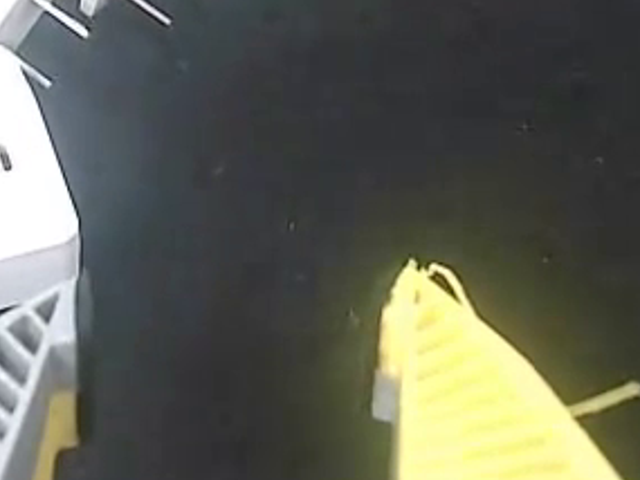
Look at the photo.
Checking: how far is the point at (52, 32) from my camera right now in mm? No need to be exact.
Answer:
211 millimetres
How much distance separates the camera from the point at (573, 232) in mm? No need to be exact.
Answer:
219 millimetres
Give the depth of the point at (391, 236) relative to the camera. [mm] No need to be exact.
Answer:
208 millimetres
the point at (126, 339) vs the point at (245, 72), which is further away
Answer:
the point at (245, 72)
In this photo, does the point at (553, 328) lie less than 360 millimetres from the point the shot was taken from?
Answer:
yes
